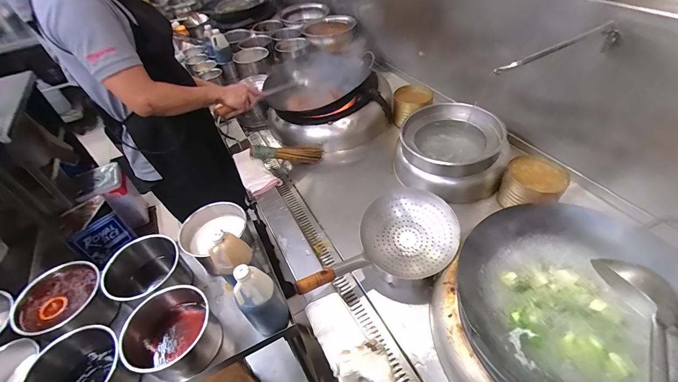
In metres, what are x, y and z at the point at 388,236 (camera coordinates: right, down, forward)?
(0.139, 0.125, 0.885)

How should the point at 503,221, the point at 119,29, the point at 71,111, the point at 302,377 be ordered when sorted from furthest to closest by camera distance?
the point at 71,111 > the point at 302,377 > the point at 119,29 > the point at 503,221

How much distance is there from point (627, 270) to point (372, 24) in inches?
50.55

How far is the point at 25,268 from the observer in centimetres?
117.8

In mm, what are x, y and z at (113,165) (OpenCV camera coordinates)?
(-1254, -140, 1770)

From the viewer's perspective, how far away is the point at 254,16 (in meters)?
1.991

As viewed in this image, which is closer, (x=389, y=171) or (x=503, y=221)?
(x=503, y=221)

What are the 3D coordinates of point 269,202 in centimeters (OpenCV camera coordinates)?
(-22.3, 3.5, 101.6)

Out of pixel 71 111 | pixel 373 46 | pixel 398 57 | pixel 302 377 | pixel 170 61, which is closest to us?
pixel 170 61

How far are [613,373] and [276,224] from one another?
0.797 metres

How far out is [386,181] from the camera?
1.110 meters

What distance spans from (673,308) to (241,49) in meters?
1.726

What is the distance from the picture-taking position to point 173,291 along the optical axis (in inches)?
28.19

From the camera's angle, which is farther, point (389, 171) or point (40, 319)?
point (389, 171)

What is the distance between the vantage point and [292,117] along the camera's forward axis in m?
1.233

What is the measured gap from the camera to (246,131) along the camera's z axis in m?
1.391

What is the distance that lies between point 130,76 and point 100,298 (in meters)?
0.519

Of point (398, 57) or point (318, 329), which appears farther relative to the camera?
point (398, 57)

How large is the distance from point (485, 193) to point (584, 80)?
0.392 m

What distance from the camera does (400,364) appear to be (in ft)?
2.408

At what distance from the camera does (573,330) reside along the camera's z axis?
587mm

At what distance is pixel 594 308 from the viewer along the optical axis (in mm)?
603

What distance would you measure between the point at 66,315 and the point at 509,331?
3.017ft
